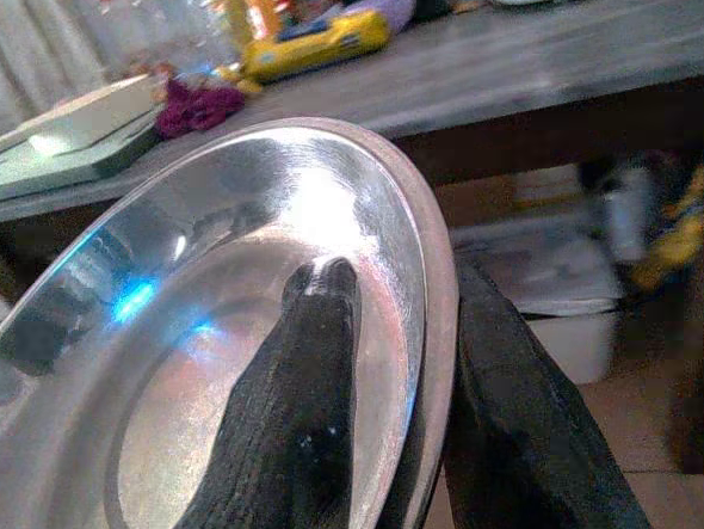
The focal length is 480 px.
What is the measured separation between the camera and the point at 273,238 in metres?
0.17

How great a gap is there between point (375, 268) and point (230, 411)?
0.248 feet

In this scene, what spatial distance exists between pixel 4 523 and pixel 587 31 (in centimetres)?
53.2

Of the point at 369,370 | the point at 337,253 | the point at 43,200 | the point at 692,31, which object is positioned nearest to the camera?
the point at 369,370

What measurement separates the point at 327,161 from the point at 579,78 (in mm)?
324

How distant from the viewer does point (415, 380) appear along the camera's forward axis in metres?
0.07

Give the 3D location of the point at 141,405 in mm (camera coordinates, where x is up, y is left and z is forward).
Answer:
(-48, 72, 167)

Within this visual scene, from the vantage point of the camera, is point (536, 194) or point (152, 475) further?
point (536, 194)

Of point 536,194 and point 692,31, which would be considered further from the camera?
point 536,194

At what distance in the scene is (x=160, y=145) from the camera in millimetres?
659

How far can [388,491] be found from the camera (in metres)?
0.07

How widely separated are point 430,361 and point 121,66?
4.085 feet

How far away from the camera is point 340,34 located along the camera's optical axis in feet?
2.34

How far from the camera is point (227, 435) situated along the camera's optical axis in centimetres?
6.2

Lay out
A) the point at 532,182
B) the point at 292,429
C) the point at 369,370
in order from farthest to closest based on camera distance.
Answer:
1. the point at 532,182
2. the point at 369,370
3. the point at 292,429

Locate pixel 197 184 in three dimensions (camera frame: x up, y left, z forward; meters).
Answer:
(0.029, 0.056, 0.176)

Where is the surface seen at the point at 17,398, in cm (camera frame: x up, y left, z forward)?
(-4.6, 11.4, 16.8)

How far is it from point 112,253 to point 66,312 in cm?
2.6

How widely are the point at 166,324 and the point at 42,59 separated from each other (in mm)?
1237

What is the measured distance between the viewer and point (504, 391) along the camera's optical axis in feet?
0.20

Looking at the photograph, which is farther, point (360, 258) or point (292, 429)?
point (360, 258)

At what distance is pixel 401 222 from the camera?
0.11 meters

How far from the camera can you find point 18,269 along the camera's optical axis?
65.5 cm
